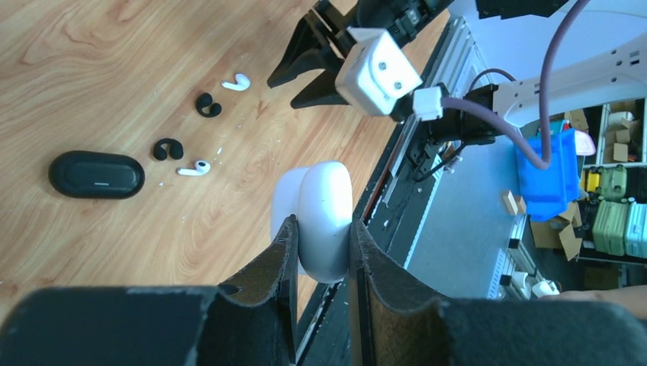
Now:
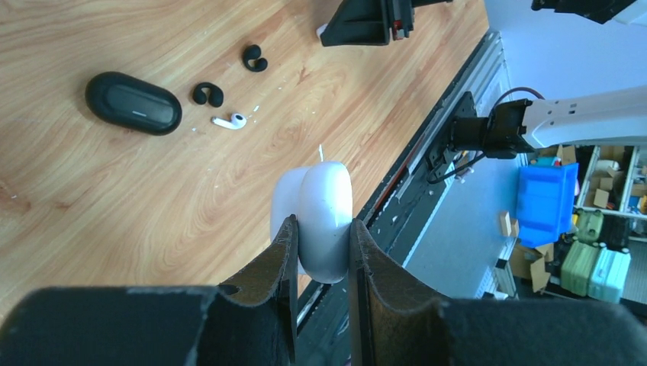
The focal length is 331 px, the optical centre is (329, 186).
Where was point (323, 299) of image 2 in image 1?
[326, 315]
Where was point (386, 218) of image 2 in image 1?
[376, 224]
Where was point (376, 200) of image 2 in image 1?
[364, 208]
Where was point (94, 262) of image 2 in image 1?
hidden
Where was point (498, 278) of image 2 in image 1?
[514, 258]
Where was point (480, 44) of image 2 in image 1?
[444, 33]
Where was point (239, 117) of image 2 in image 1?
[202, 164]
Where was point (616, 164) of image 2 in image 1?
[629, 114]
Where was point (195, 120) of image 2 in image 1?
[161, 175]
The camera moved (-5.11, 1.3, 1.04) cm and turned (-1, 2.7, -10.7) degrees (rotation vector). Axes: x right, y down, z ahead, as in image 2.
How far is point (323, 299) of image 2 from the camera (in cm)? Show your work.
Same point in image 1: (326, 315)
Lens distortion: small
With the camera's turn undone = (326, 315) rotated by (1, -2.7, 10.7) degrees = (287, 305)
Parallax in x = 287 − 323 = -36 px
Pixels from centre = 287 − 329 = -42 px
Depth = (focal length × move right − pixels from centre × move ahead) / parallax = (331 × (-5.11) − (-42) × 1.04) / (-36) = (-1691.41 − (-43.68)) / (-36) = -1647.73 / (-36) = 45.8 cm
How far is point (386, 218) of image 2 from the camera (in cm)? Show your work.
Same point in image 1: (376, 224)
Lens distortion: small
With the camera's turn undone = (376, 224) rotated by (1, -2.7, 10.7) degrees = (353, 225)
Parallax in x = 353 − 386 = -33 px
Pixels from centre = 353 − 329 = 24 px
Depth = (focal length × move right − pixels from centre × move ahead) / parallax = (331 × (-5.11) − 24 × 1.04) / (-33) = (-1691.41 − 24.96) / (-33) = -1716.37 / (-33) = 52.0 cm
